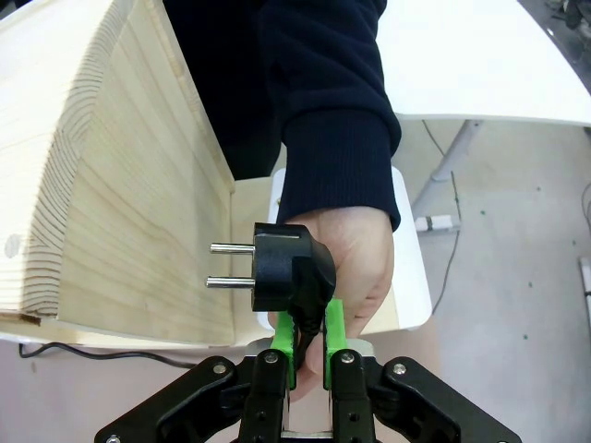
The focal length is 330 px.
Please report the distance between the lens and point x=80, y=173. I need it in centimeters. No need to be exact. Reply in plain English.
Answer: Seen from the camera, point x=80, y=173 lies at a depth of 11 centimetres.
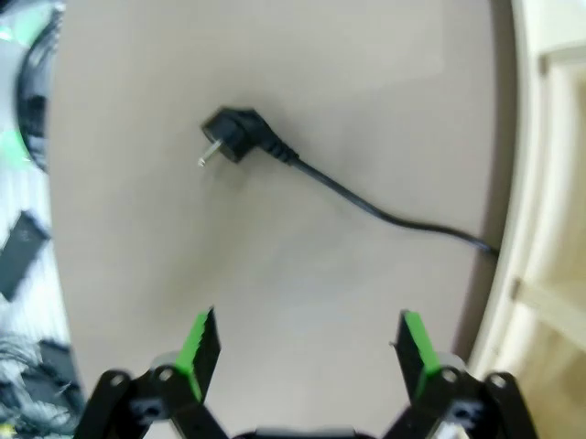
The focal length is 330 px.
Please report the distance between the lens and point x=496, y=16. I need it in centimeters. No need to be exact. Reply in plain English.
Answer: Seen from the camera, point x=496, y=16 lies at a depth of 23 centimetres.
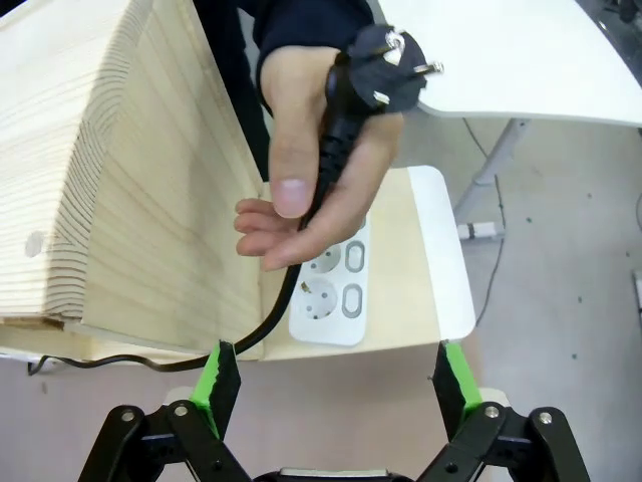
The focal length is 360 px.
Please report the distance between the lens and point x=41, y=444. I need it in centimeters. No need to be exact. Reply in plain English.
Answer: Seen from the camera, point x=41, y=444 lies at a depth of 36 centimetres.
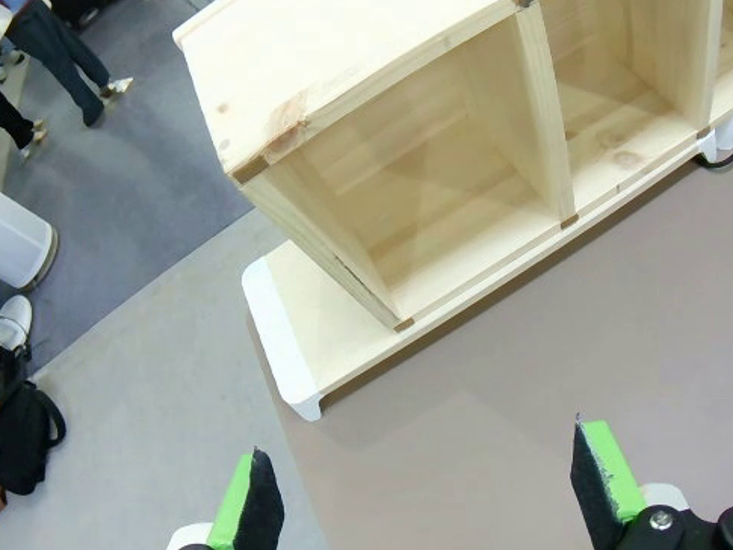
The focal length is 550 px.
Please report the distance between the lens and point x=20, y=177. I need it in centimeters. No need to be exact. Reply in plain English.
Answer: Seen from the camera, point x=20, y=177 lies at a depth of 297 centimetres.
